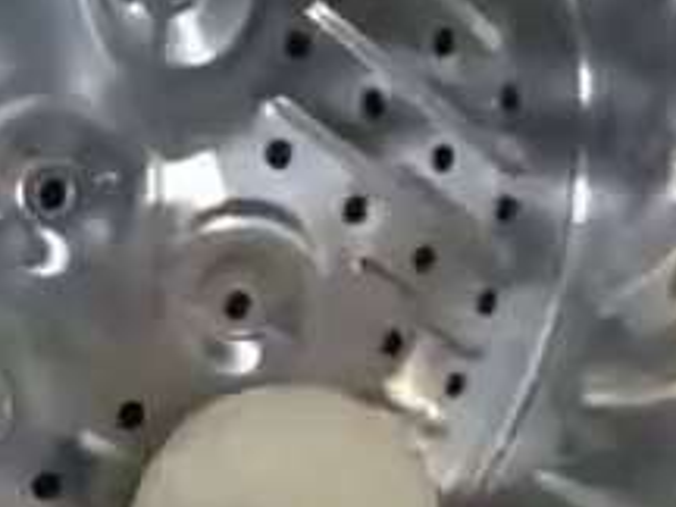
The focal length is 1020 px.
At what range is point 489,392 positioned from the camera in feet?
0.867

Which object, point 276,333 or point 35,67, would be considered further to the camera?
point 276,333

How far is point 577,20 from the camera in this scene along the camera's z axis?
0.830 feet

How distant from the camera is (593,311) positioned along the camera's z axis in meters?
0.256

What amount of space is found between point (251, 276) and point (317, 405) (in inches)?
1.56

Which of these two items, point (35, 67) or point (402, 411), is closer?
point (35, 67)

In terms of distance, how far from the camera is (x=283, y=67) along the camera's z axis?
229 mm

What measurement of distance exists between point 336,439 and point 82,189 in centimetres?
7.4

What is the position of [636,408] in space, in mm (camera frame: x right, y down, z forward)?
(68, 36, 241)

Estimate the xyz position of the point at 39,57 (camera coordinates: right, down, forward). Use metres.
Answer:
(-0.060, -0.039, 0.203)

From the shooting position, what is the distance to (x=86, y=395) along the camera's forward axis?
0.219 metres

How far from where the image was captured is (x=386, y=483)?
20.0 cm

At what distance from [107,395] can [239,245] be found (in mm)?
44

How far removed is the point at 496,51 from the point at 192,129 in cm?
7.9

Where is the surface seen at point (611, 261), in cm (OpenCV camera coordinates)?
(6.5, 0.2, 25.3)

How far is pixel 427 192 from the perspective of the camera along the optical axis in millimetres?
251

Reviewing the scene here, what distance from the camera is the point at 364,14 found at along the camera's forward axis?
0.778ft

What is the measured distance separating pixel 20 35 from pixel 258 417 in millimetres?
89

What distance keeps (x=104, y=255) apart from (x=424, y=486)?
3.24 inches

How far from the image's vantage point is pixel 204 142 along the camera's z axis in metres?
0.223

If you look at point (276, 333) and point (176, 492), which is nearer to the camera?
point (176, 492)
